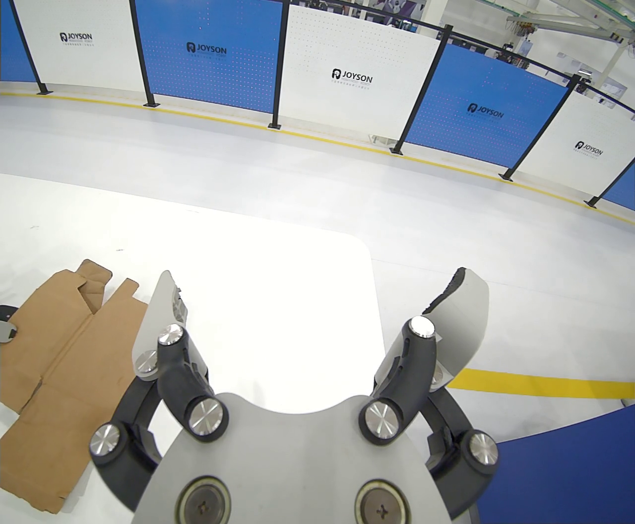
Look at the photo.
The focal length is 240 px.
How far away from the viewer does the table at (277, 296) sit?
about 14.5 in

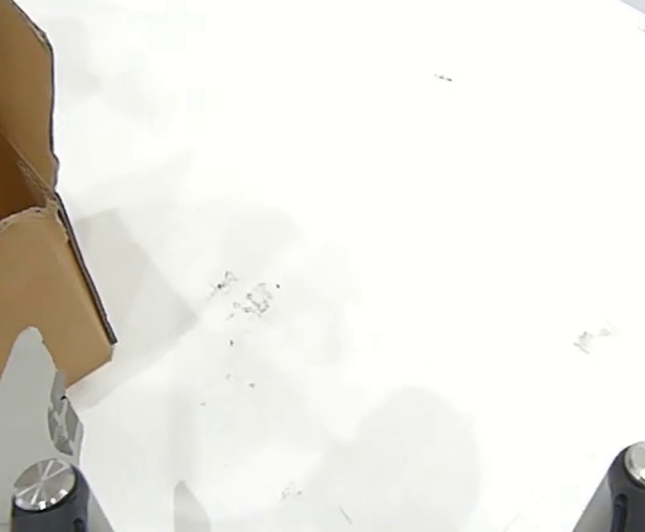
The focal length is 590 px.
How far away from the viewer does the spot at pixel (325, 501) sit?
about 7.6 in

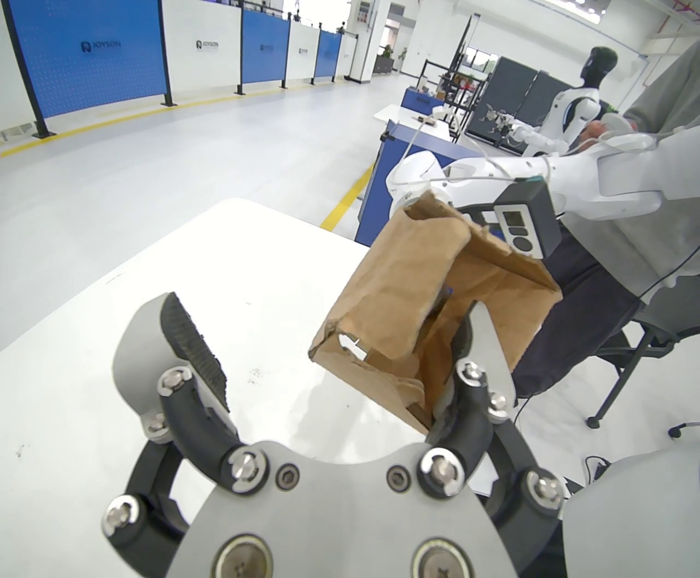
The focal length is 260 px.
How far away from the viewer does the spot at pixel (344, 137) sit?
about 128.9 in

